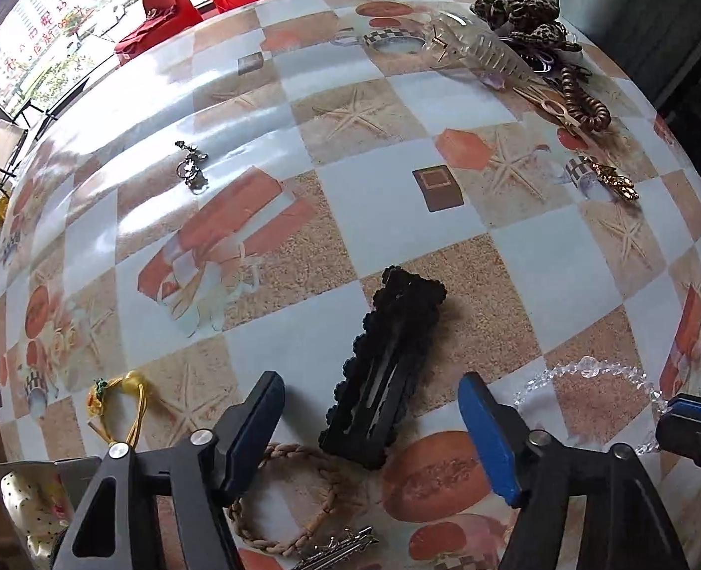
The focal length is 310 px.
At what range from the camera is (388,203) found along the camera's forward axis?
0.473ft

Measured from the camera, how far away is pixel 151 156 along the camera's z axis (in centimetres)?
16.8

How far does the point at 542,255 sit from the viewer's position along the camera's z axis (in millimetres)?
132

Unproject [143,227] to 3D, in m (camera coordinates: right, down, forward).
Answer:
(-0.126, -0.035, 0.153)

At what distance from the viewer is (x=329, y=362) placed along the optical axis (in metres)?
0.126

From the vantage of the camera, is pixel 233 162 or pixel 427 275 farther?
pixel 233 162

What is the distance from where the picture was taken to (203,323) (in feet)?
0.440

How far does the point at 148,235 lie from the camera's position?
151mm

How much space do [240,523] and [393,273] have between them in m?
0.138

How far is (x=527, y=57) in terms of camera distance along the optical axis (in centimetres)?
16.9

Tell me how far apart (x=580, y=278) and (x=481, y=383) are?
0.087m

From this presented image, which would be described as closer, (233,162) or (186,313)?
(186,313)

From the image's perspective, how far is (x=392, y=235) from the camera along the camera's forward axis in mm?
140

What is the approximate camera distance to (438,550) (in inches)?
3.81

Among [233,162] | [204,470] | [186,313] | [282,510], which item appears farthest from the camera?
[233,162]

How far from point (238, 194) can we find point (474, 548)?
21.5 centimetres

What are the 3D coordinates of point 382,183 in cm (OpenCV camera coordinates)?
(1.6, -5.1, 14.8)

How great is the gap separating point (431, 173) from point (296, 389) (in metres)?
0.122

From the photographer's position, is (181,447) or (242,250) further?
(242,250)

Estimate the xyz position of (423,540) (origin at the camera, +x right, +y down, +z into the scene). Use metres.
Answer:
(0.030, 0.114, 0.099)

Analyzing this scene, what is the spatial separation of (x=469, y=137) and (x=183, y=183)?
171 millimetres

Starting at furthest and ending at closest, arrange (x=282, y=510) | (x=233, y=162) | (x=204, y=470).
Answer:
(x=233, y=162)
(x=282, y=510)
(x=204, y=470)

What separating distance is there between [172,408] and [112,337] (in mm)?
60
